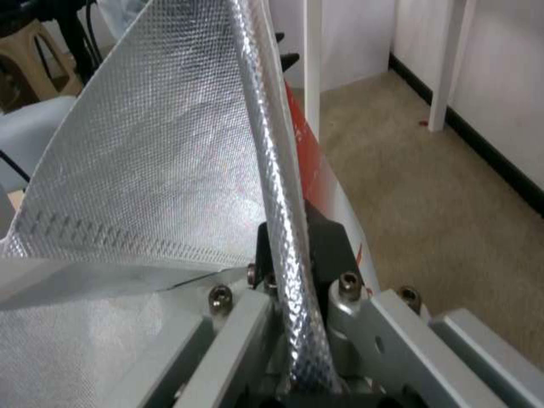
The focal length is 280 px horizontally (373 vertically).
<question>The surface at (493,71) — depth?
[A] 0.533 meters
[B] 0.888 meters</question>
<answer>[B] 0.888 meters</answer>
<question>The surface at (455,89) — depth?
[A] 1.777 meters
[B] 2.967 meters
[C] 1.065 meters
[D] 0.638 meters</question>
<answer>[C] 1.065 meters</answer>
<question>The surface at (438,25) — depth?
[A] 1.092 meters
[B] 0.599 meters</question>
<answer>[A] 1.092 meters</answer>
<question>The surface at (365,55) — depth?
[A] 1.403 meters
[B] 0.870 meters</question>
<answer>[A] 1.403 meters</answer>
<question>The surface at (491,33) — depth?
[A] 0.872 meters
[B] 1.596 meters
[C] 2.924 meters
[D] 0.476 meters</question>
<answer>[A] 0.872 meters</answer>
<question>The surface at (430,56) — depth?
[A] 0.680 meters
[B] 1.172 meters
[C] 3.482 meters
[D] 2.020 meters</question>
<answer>[B] 1.172 meters</answer>
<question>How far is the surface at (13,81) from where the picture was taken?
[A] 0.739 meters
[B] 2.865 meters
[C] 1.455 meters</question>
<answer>[C] 1.455 meters</answer>
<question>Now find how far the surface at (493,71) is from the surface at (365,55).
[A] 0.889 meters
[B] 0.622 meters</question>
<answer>[B] 0.622 meters</answer>
